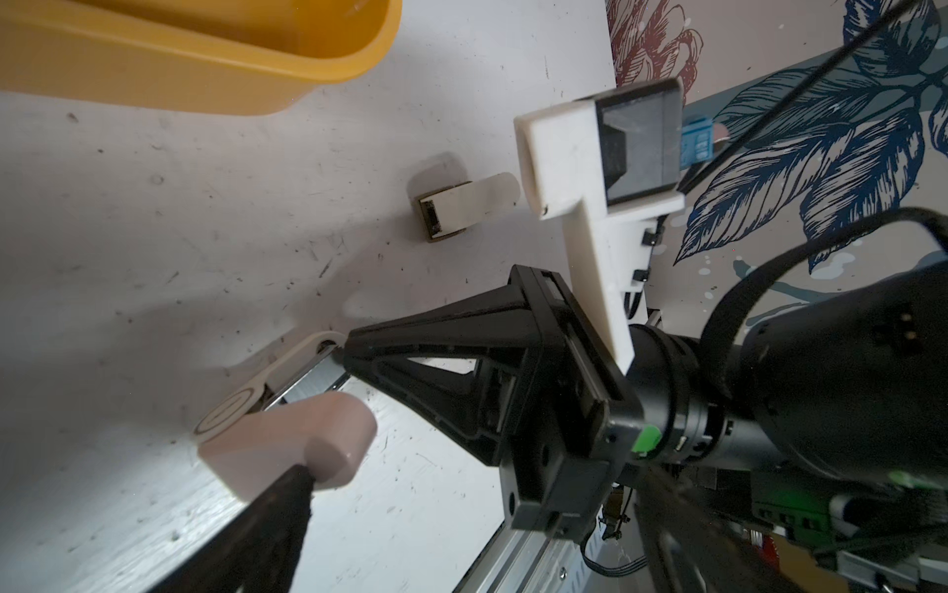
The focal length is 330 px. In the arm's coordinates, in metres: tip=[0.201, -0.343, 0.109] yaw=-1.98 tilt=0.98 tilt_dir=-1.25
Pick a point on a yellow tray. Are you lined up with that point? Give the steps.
Yellow tray: at (212, 56)
Where the gripper would land if lowered vertically: (315, 421)
Offset right in the image ~ -0.060 m
Offset up in the image ~ 0.101 m
Image right, in the arm's axes = (cos(yaw), sin(yaw)) = (cos(-1.98), sin(-1.98)) = (-0.398, -0.917)
Image up, in the arm's axes = (-sin(yaw), cos(yaw)) = (0.917, -0.398)
Move = offset right * image right + offset up * image up = -0.060 * (-0.398, -0.917) + 0.101 * (0.917, -0.398) = (0.116, 0.015) m
New position = tip + move = (0.201, -0.343) + (0.116, 0.015) = (0.317, -0.328) m
Distance to move = sqrt(0.116**2 + 0.015**2) = 0.117 m
Lined up (within 0.02 m)? 0.117 >= 0.02, so no
